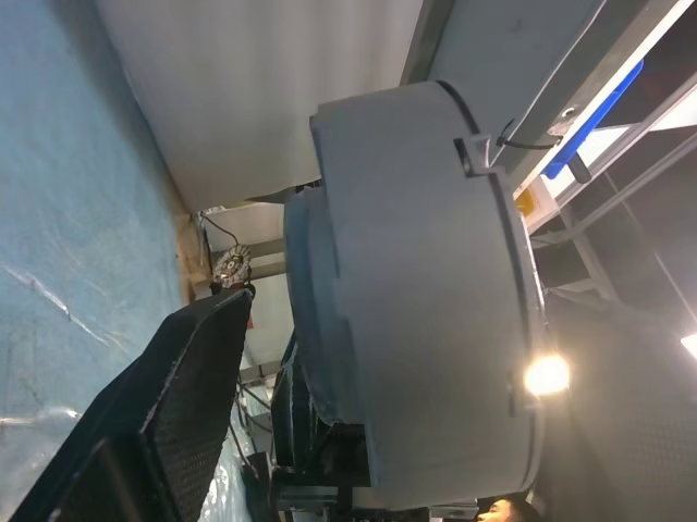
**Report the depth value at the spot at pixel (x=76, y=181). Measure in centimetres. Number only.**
32.3

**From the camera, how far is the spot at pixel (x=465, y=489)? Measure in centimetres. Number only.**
8.1

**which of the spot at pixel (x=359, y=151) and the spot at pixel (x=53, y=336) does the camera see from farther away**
spot at pixel (x=53, y=336)

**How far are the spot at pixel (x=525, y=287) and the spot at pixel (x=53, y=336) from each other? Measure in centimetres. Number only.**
25.1

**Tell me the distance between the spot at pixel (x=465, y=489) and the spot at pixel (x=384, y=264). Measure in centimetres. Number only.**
4.6

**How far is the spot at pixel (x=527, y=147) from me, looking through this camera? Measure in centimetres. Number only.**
41.8

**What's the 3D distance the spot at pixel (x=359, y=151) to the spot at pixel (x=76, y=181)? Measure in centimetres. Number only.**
32.3

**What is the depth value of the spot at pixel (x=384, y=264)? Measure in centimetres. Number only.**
7.4

